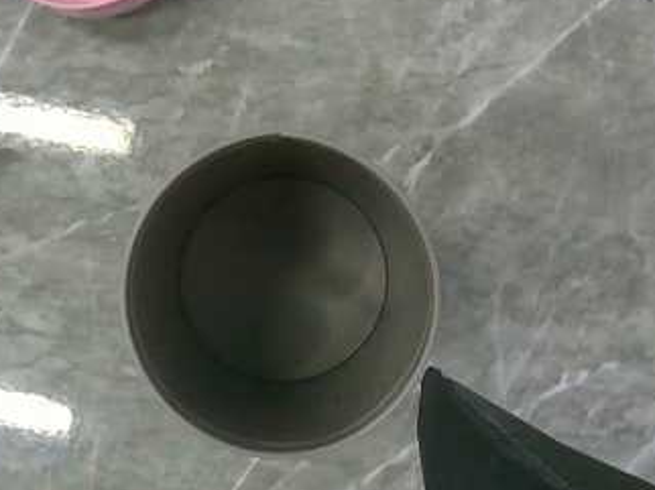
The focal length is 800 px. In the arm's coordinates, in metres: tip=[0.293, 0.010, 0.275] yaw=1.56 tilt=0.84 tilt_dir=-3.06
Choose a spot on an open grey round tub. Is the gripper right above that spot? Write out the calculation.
Open grey round tub: at (281, 291)
Where the gripper would land: (261, 307)
Error right in the picture ≈ 0.010 m
Error up in the picture ≈ 0.008 m
Picture right, in the arm's axes = (cos(yaw), sin(yaw)) = (cos(1.56), sin(1.56)) = (0.011, 1.000)
Picture up, in the arm's axes = (-sin(yaw), cos(yaw)) = (-1.000, 0.011)
Move = error right × picture right + error up × picture up = 0.010 × (0.011, 1.000) + 0.008 × (-1.000, 0.011) = (-0.008, 0.010) m
Goal = tip + move = (0.293, 0.010) + (-0.008, 0.010) = (0.285, 0.020) m
Distance to move = √((-0.008)² + 0.010²) = 0.013 m
Lined up (within 0.02 m)? 0.013 < 0.02, so yes
